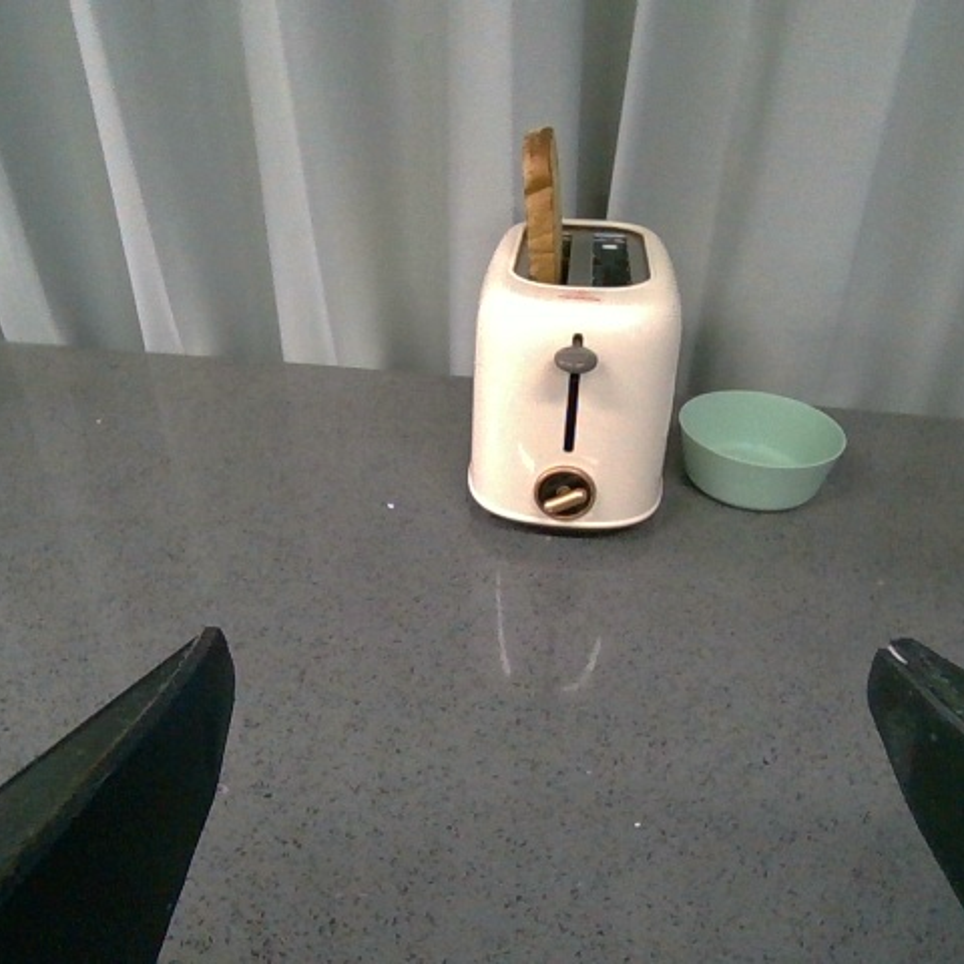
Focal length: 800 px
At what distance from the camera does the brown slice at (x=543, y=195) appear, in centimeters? Estimated at 50.3 centimeters.
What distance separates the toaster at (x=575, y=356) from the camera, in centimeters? 45.1 centimeters.
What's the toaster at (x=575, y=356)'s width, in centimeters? Approximately 12.2 centimeters.
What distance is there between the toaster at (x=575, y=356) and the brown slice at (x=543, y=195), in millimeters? Best guess: 123 millimeters.
